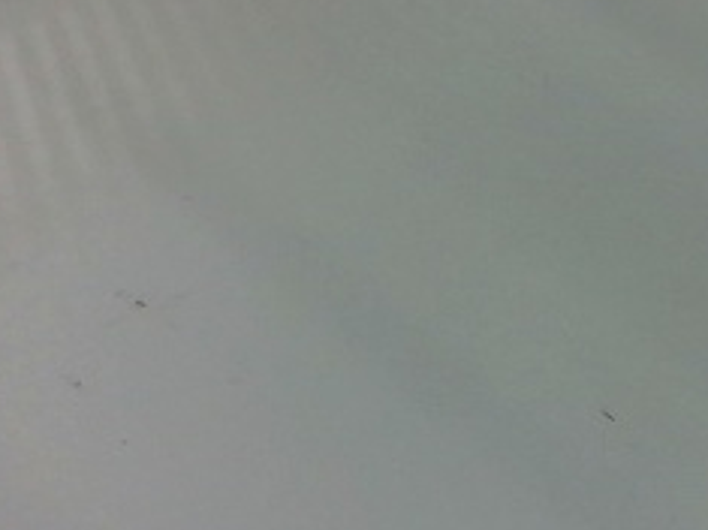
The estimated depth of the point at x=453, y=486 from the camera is 49.6 centimeters.
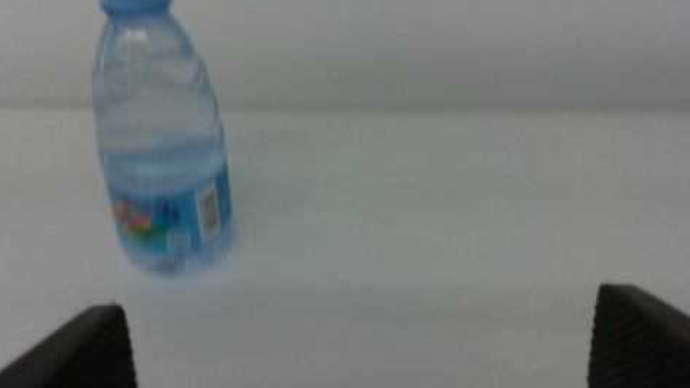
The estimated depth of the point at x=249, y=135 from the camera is 51.0 centimeters.
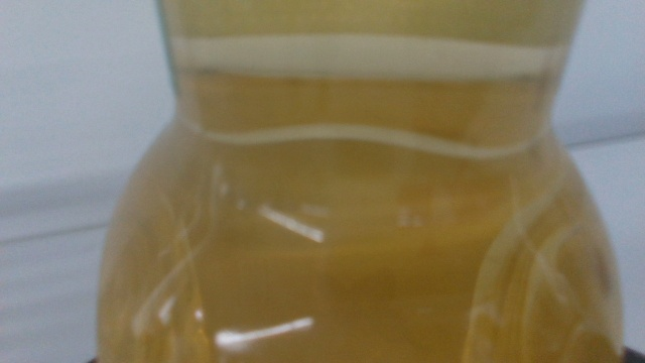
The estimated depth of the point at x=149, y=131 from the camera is 30.6 centimeters.
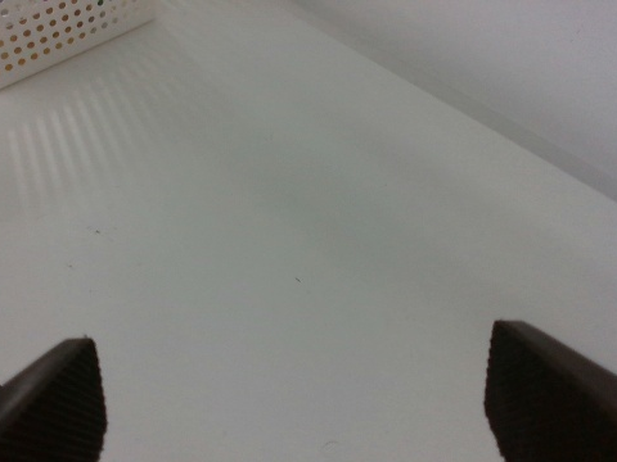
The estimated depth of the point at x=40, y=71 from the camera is 64.4 centimeters.
